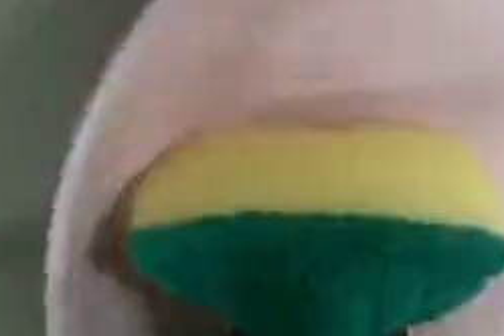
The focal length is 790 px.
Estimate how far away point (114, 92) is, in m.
0.124
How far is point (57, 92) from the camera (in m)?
0.146
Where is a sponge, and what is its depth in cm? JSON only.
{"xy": [326, 237], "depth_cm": 13.8}
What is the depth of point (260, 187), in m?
0.143
